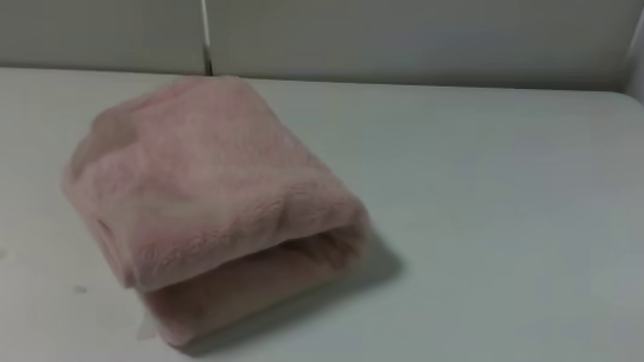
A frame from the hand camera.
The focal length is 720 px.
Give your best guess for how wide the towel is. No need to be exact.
about 152mm
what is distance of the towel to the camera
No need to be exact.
about 452mm
